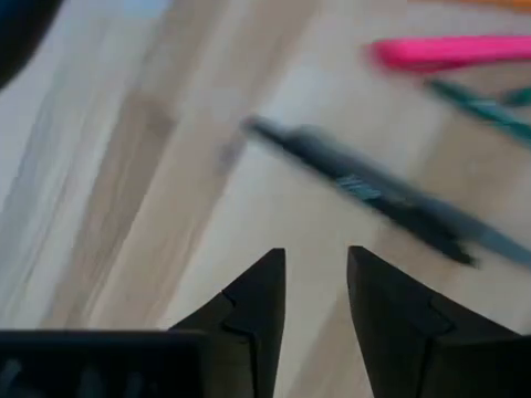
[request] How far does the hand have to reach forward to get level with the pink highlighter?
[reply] ~3.8 inches
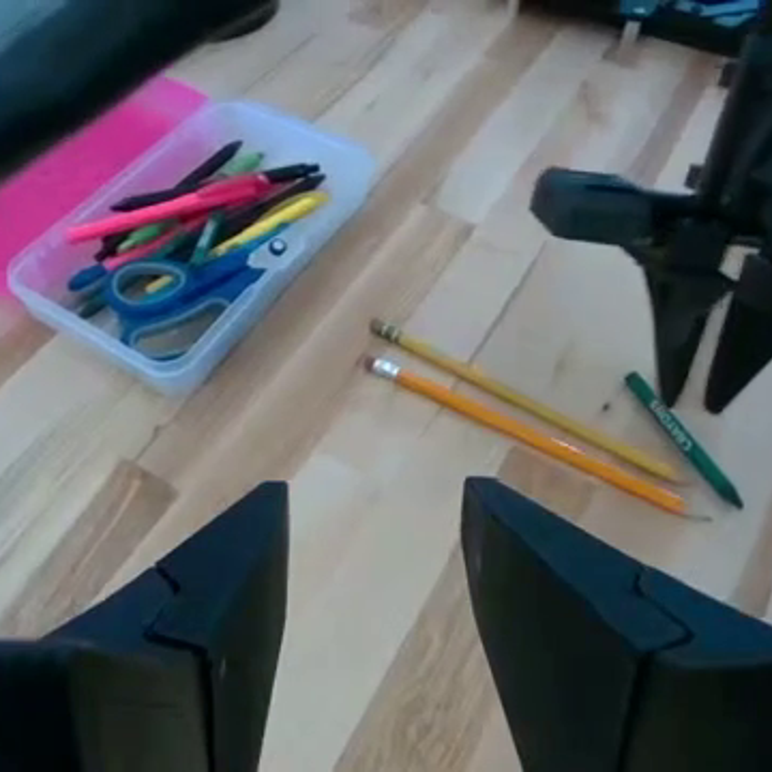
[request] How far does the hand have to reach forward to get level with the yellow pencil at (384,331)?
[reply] ~12.0 inches
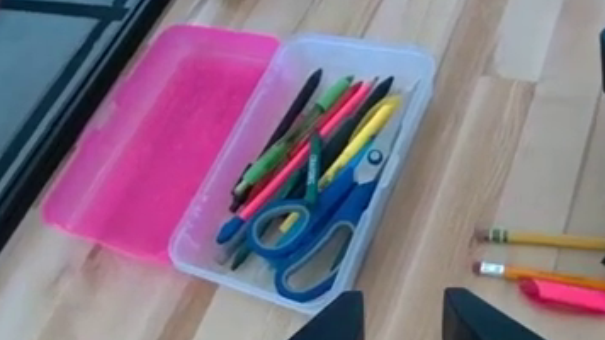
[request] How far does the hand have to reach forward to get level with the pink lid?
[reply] ~15.6 inches
